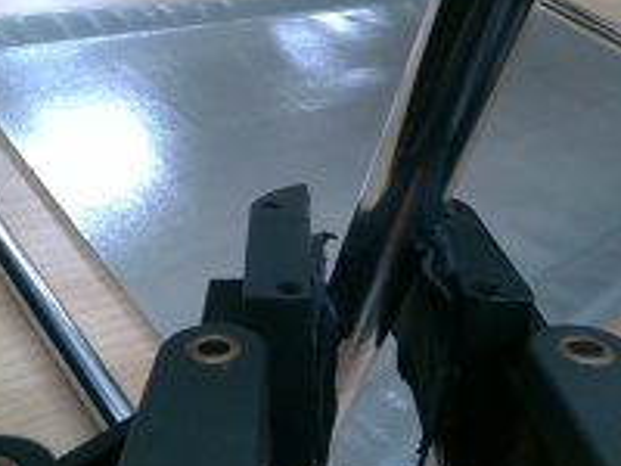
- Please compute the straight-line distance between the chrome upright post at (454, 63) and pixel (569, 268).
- The chrome upright post at (454, 63) and pixel (569, 268) sit about 218 mm from each other.
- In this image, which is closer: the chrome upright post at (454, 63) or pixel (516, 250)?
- Of the chrome upright post at (454, 63) and pixel (516, 250), the lower depth value goes to the chrome upright post at (454, 63).
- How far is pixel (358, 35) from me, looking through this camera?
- The distance between the camera and pixel (358, 35) comes out to 409 mm.
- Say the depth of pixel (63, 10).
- Measured from the camera, pixel (63, 10) is 341 mm away.
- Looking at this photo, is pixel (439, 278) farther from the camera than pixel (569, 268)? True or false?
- False.
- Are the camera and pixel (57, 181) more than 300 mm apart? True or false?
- False.
